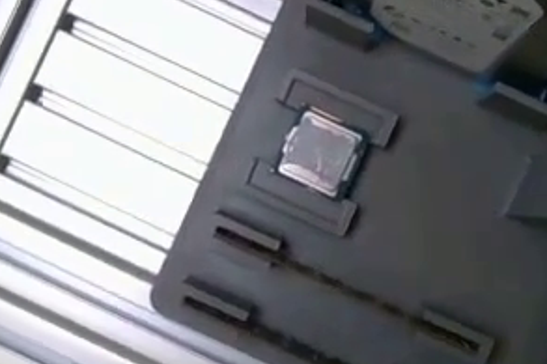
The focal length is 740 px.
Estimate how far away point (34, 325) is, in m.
0.37
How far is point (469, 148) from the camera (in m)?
0.36
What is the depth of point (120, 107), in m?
0.37
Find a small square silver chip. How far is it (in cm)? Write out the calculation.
Location: (322, 150)
Edge pixels: (286, 136), (356, 171)
Apparent span = √((356 − 286)² + (171 − 136)²) = 78 px
Real span ≈ 3.7 cm
Distance = focal length × real span ÷ apparent span = 740 × 3.7 ÷ 78 = 35.1 cm
